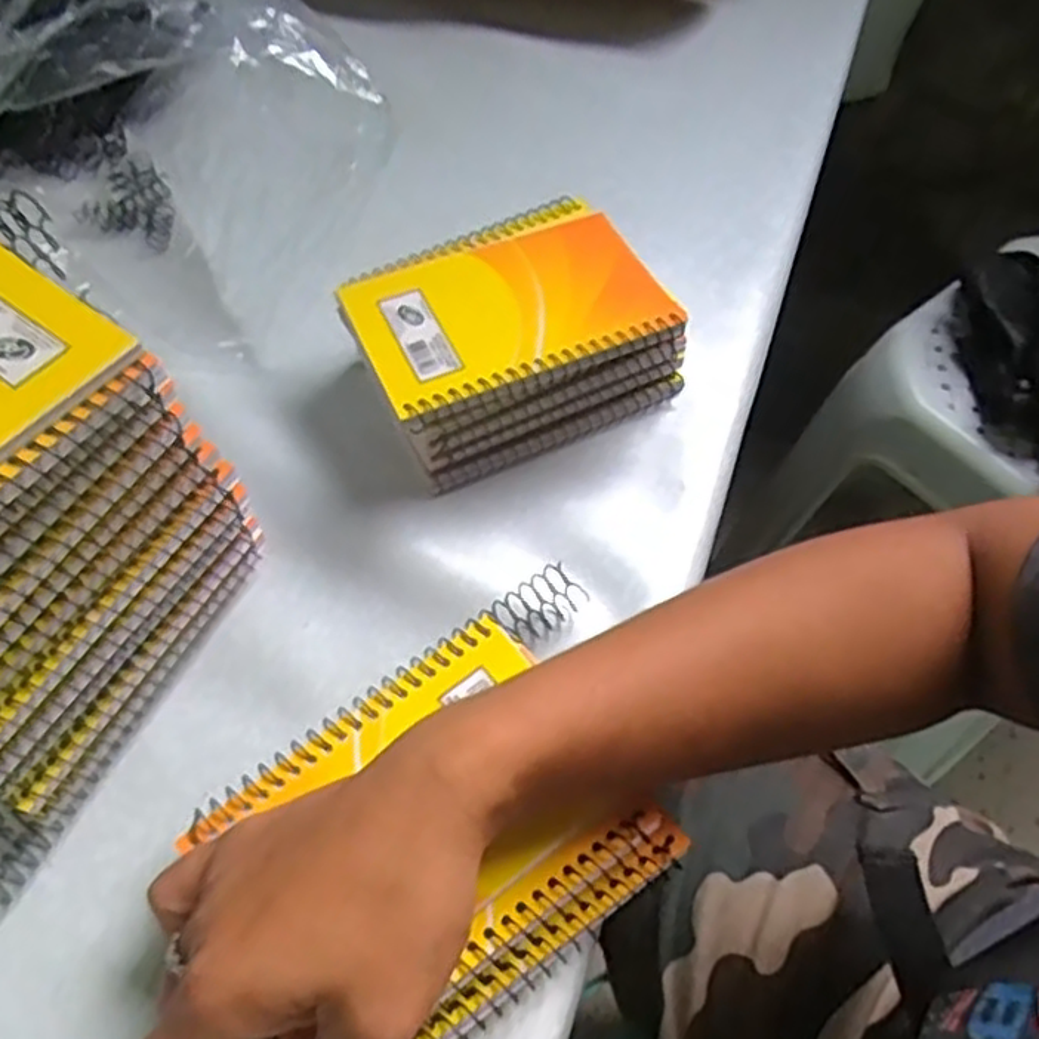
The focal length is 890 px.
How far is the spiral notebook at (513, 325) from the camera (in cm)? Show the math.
Opposite edges: (373, 374), (639, 258)
True size ≈ 12.4 cm
Apparent size = √((639 - 373)² + (374 - 258)²) = 290 px
Depth = focal length × true size / apparent size = 890 × 12.4 / 290 = 38.1 cm
